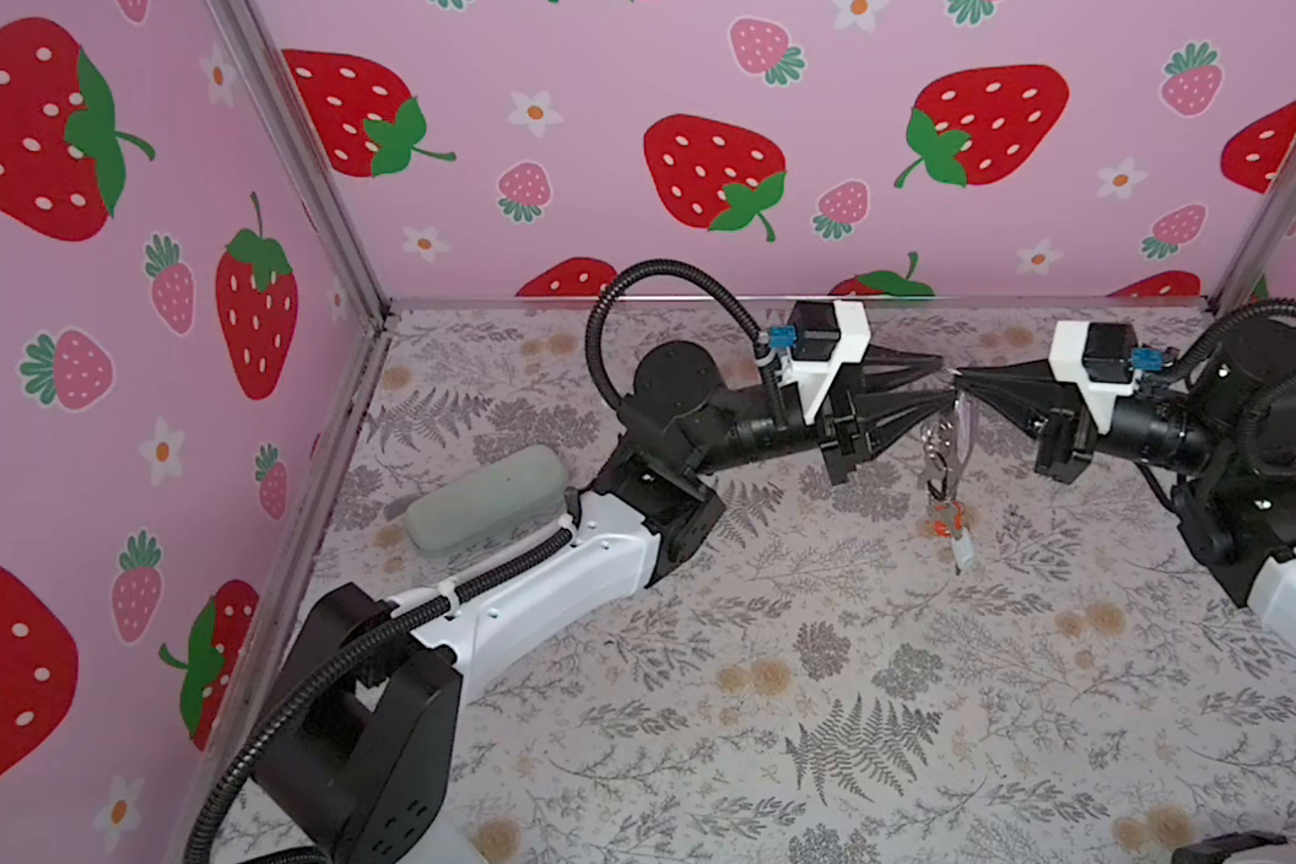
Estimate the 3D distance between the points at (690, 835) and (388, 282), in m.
0.835
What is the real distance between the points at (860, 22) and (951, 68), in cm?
12.3
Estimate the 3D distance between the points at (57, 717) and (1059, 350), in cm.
81.7
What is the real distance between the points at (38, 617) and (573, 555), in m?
0.462
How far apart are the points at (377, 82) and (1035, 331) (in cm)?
87.8
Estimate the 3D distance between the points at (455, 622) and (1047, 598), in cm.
68.6
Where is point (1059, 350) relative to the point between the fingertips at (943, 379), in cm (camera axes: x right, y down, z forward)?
5.4, -1.8, -9.1
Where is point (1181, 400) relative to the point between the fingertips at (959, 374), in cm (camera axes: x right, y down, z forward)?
14.2, 1.9, -5.0
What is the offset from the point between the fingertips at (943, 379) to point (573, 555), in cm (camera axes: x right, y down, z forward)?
-25.1, 11.0, -10.1
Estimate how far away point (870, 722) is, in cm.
87.9
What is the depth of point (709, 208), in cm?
117.2
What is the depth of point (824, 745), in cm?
86.8
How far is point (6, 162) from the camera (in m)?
0.659
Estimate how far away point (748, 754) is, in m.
0.862
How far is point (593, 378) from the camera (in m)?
0.563
